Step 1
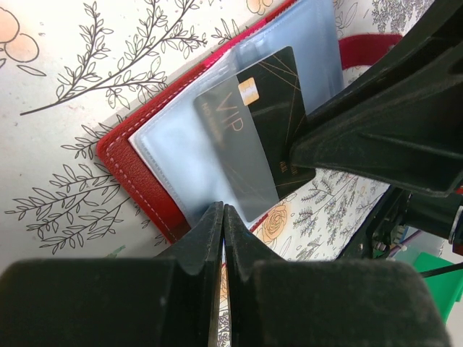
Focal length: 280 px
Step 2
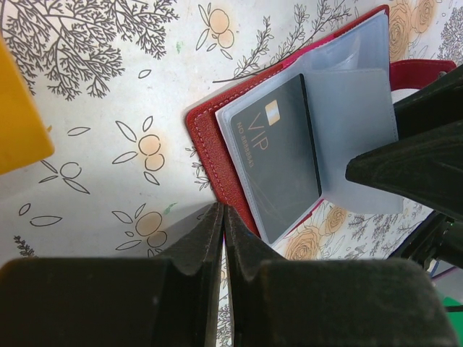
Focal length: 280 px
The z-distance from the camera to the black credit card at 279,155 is 156mm.
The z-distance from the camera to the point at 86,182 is 109mm.
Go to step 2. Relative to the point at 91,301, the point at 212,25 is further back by 90mm.
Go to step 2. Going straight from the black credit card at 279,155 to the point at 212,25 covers 73mm.
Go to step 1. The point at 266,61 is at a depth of 135mm.
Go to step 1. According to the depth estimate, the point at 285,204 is 201mm from the camera.
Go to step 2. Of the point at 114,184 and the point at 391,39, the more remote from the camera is the point at 391,39.
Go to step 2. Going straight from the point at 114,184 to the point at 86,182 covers 11mm.
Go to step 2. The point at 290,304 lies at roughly 35mm from the camera.
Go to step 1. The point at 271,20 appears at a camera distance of 145mm.
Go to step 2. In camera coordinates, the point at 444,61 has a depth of 174mm.
